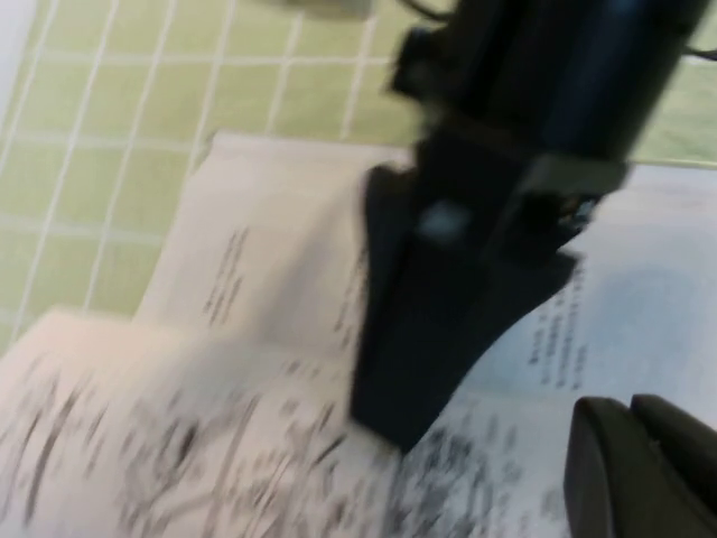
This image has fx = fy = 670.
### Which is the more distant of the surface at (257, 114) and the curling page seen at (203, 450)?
the surface at (257, 114)

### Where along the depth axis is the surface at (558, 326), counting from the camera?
25.7 cm

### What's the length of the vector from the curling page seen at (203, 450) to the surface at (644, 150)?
21.7 cm

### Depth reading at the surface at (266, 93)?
34.9 cm

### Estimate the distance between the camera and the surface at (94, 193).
36.5 cm

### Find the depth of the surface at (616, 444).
9.3 cm

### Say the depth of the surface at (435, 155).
15.7 cm

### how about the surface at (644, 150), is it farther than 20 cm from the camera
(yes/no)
yes

